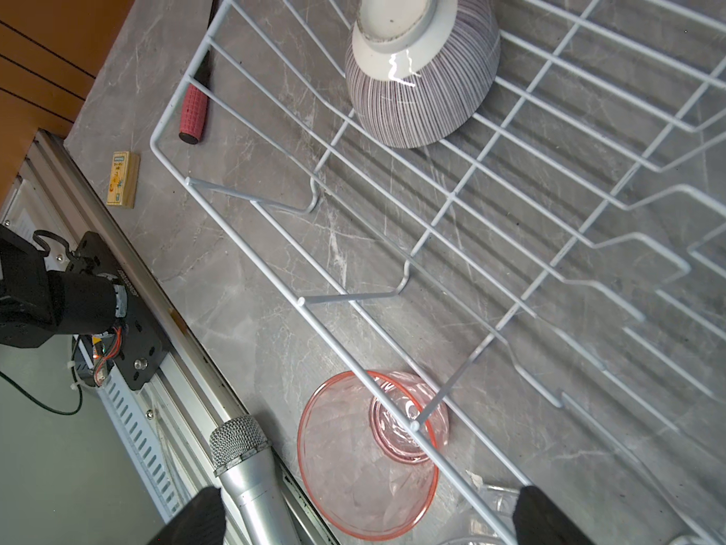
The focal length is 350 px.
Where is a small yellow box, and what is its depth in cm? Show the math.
Pixel: (123, 160)
Edge pixels: (119, 205), (127, 151)
Span in the image = √((127 − 119)² + (205 − 151)²) = 55 px
Real span ≈ 6.0 cm
Distance = focal length × real span ÷ span in the image = 350 × 6.0 ÷ 55 = 38.2 cm
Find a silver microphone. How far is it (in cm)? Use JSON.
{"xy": [238, 442], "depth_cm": 29.1}
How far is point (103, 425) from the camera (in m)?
0.413
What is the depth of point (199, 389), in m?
0.364
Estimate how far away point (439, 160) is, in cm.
27.9
